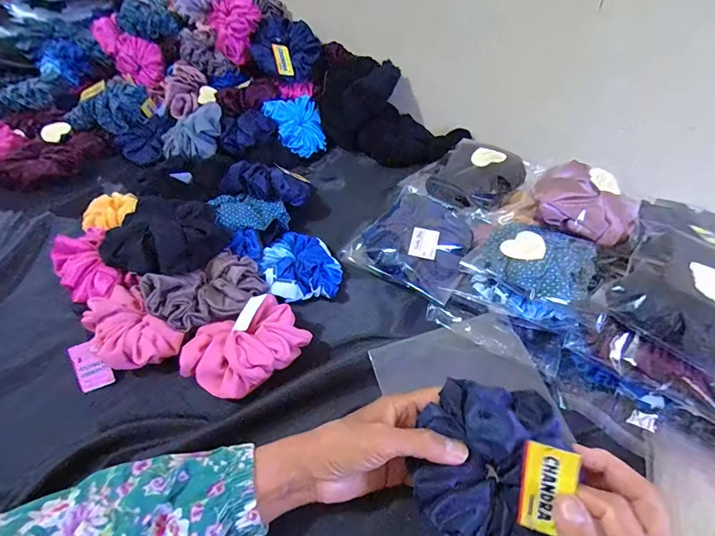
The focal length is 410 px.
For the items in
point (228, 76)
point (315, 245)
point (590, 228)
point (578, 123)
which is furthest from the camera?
point (228, 76)

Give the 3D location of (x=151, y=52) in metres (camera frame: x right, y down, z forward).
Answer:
(-0.435, -0.454, 0.856)

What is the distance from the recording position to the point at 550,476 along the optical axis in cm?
25.8

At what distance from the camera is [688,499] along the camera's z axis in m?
0.337

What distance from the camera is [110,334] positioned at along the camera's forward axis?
410 millimetres

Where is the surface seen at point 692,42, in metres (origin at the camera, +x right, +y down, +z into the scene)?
(0.435, -0.293, 0.527)

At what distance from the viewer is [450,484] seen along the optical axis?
0.905 ft

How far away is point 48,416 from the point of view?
1.267ft

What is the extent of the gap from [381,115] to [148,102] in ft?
1.477

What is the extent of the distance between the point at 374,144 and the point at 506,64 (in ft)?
0.828

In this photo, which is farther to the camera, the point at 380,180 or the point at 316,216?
the point at 380,180

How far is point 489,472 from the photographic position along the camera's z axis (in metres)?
0.288

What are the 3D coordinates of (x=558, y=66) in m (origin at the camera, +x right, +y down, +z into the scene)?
(0.305, -0.307, 0.617)

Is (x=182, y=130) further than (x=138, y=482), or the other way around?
(x=182, y=130)

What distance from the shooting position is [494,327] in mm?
438

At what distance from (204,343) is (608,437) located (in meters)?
0.390

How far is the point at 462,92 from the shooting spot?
2.391ft

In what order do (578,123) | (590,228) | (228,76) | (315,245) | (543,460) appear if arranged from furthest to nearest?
(228,76), (578,123), (315,245), (590,228), (543,460)

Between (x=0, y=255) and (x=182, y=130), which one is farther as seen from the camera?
(x=182, y=130)

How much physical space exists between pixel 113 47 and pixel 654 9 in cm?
96.1

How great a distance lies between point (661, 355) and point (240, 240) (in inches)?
18.73

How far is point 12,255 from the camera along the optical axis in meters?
0.549

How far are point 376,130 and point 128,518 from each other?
2.152 feet
